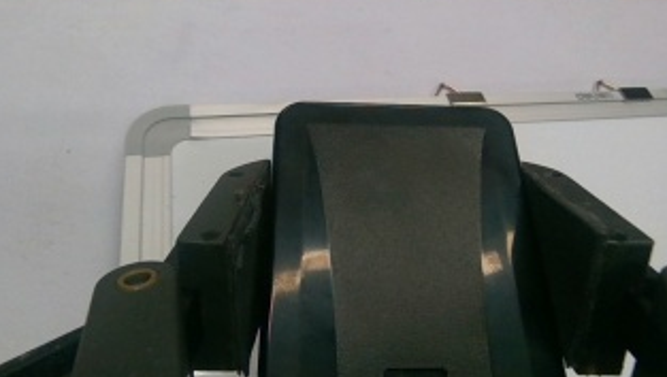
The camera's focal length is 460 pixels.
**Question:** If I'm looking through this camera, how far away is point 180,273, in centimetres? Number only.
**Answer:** 6.7

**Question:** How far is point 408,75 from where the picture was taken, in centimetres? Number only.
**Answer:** 24.4

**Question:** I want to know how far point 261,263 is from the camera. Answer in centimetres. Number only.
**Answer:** 8.2

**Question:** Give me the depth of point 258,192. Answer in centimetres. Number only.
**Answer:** 8.7

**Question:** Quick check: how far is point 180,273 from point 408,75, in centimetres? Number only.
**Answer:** 20.1

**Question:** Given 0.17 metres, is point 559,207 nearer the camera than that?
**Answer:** Yes.

